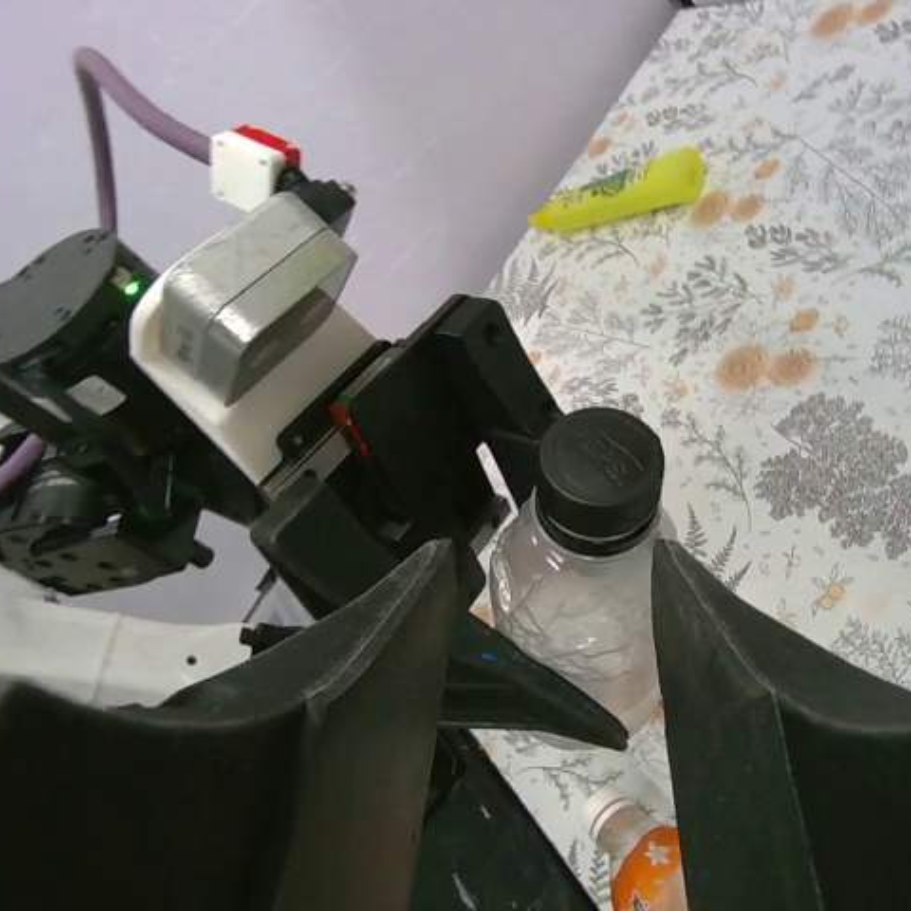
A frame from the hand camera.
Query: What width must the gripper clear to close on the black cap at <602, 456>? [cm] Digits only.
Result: 3
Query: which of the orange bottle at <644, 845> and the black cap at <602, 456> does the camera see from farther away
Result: orange bottle
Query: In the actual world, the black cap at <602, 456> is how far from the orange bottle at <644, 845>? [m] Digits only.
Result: 0.28
